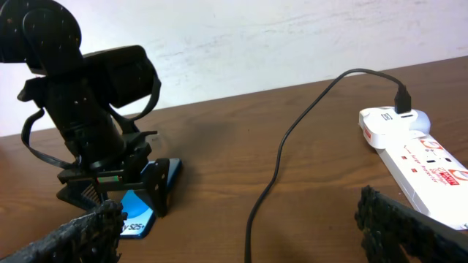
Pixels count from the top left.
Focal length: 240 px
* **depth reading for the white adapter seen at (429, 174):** 246 mm
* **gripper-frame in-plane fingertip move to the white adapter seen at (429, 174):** 206 mm right and 73 mm down
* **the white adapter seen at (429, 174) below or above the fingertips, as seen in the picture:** above
